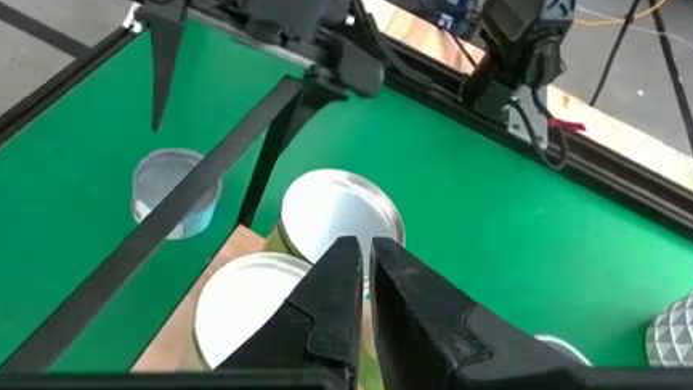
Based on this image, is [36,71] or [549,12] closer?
[549,12]

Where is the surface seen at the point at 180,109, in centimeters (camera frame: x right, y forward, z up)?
(-15.1, 46.6, 7.8)

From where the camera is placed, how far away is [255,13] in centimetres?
28.2

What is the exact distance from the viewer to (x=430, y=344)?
6.7 cm

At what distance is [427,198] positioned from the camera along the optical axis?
511 mm

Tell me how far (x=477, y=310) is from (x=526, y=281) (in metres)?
0.445

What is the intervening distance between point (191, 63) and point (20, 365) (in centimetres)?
40.8

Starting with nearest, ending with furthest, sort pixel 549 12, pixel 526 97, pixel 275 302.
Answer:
pixel 275 302, pixel 549 12, pixel 526 97

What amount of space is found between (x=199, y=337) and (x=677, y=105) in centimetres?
320.6

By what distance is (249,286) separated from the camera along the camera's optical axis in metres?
0.231

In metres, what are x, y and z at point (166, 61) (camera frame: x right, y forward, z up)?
(-0.116, 0.326, 0.085)

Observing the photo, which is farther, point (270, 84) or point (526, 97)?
point (526, 97)

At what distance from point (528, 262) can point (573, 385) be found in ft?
1.628

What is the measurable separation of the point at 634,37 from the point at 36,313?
3.610 m

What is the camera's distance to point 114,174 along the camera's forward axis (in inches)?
15.82

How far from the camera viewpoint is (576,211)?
581 millimetres

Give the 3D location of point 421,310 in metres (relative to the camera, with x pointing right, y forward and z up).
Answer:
(0.010, 0.074, -0.016)

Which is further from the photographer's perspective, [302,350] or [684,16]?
[684,16]

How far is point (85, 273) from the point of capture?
0.349 metres

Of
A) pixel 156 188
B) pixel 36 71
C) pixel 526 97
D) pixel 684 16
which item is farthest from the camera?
pixel 684 16

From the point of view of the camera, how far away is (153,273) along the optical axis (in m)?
0.366

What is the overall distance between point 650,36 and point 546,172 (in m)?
3.278

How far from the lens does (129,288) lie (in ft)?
1.161
